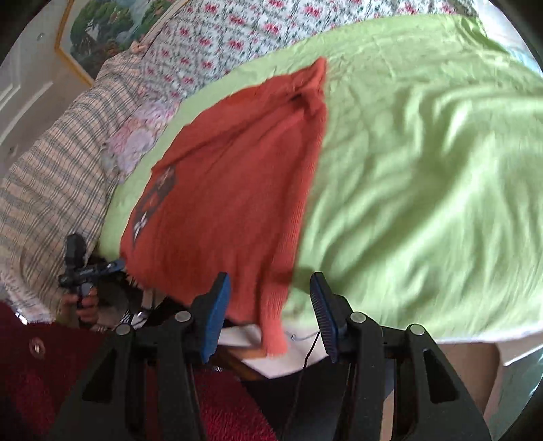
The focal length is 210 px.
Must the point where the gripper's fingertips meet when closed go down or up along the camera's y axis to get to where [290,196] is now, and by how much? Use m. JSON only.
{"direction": "up", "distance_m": 0.058}

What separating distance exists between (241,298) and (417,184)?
0.151 meters

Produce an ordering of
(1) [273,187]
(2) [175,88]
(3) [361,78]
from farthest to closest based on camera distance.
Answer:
(2) [175,88]
(3) [361,78]
(1) [273,187]

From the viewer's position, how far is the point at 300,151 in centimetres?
18.7

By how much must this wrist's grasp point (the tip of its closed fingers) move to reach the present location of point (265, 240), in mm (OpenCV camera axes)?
(-4, -24, 30)

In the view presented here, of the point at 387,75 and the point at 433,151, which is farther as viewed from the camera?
the point at 387,75

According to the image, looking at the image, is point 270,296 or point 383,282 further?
point 270,296

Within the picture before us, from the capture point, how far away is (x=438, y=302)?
3.09 inches

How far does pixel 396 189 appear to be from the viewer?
4.44 inches

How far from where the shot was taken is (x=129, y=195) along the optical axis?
0.569 metres

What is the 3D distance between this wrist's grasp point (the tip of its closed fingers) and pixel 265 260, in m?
0.025

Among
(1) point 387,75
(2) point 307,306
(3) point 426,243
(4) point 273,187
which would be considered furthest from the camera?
(1) point 387,75

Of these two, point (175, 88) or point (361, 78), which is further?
point (175, 88)

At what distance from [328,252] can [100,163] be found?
979 mm

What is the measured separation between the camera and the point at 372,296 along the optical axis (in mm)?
100

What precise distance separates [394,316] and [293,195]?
108mm

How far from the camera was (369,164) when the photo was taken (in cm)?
13.4

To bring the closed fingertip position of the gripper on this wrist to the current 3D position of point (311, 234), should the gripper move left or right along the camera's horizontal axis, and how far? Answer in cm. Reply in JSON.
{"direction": "right", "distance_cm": 2.5}

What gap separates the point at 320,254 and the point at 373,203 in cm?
4.7

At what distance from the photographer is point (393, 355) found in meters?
0.062

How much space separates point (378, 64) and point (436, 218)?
327 mm

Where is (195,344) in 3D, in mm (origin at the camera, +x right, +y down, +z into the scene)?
(-28, 45, 66)

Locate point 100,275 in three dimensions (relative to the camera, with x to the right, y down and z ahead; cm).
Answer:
(-32.8, 10.0, 29.8)

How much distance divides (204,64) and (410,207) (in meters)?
0.836

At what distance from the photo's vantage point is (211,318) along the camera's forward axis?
8.1 centimetres

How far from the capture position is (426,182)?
102 mm

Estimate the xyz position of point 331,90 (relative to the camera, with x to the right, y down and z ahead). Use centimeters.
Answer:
(9.2, -20.1, 25.9)
